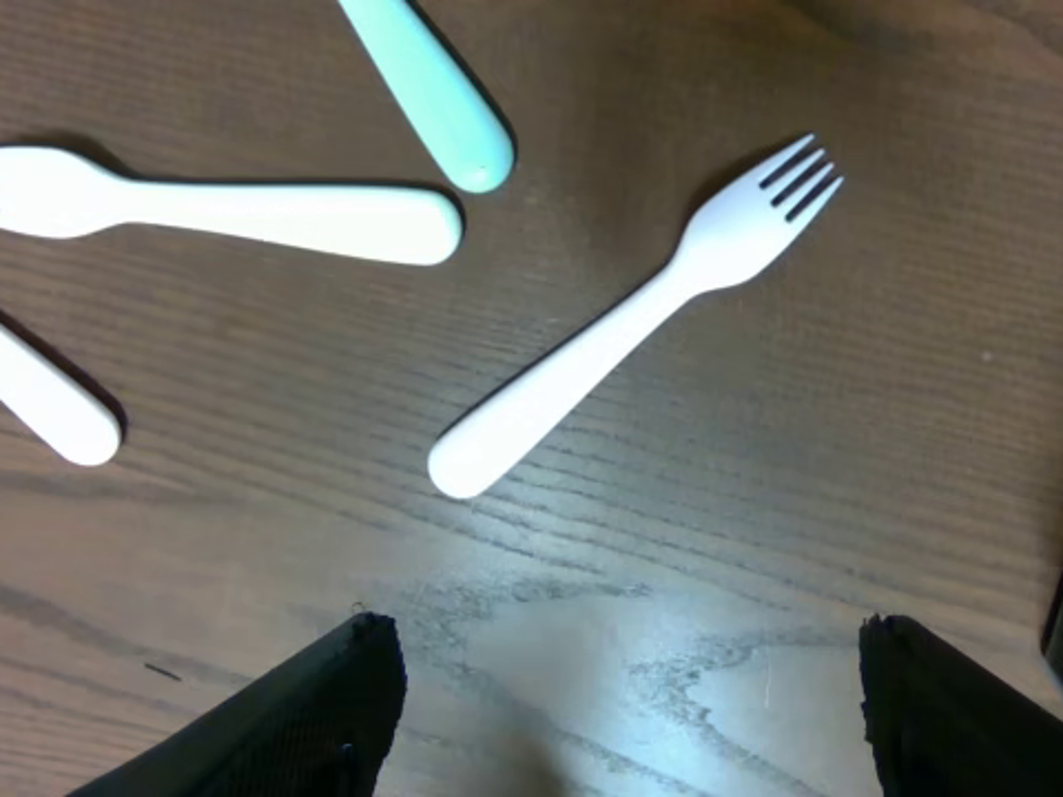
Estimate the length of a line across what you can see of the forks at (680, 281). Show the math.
Real size ~ 16.2 cm
Edges: (444, 492), (826, 153)
Size in pixels = sqrt((826 - 444)**2 + (492 - 153)**2) = 511 px
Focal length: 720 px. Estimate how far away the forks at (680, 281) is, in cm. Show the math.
Depth = focal length * real size / size in pixels = 720 * 16.2 / 511 = 22.8 cm
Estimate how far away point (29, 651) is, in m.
0.26
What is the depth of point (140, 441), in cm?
24.0
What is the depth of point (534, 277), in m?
0.23
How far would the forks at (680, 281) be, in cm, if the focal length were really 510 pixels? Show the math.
Depth = focal length * real size / size in pixels = 510 * 16.2 / 511 = 16.2 cm
